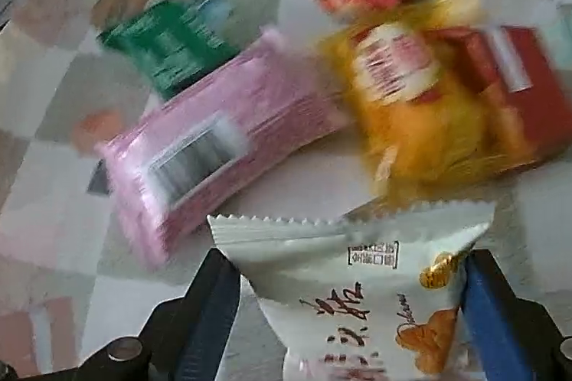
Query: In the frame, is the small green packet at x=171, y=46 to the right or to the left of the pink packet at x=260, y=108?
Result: left
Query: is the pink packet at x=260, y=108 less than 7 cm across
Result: yes
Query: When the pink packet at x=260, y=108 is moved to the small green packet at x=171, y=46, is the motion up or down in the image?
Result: up
